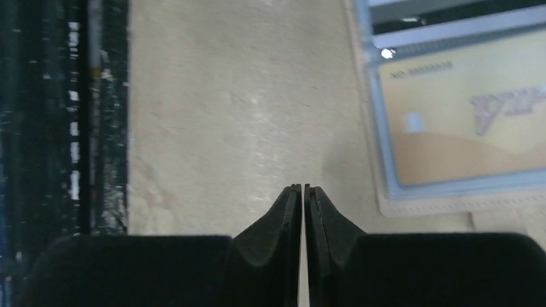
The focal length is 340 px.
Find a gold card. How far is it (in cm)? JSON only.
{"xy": [501, 107], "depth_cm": 14.9}
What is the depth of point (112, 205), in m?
0.21
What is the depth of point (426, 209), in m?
0.17
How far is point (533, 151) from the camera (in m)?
0.15
